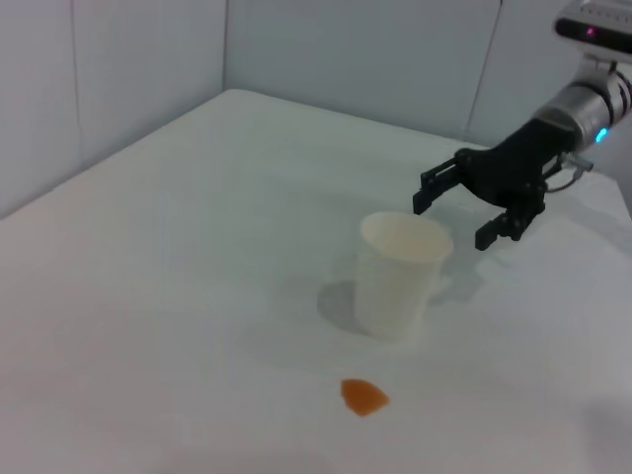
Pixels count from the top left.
By what amount is point (541, 118) deeper than point (630, 410)? (Unit: cm)
=> 8.7
By what amount is point (393, 295) deeper than point (151, 417)? (Unit: cm)
=> 7.2
how much deeper in the frame is point (530, 179) than point (448, 421)
(Unit: cm)
=> 8.3
From this vantage point, how far off is point (434, 395)? (Unit: cm)
=> 42.2
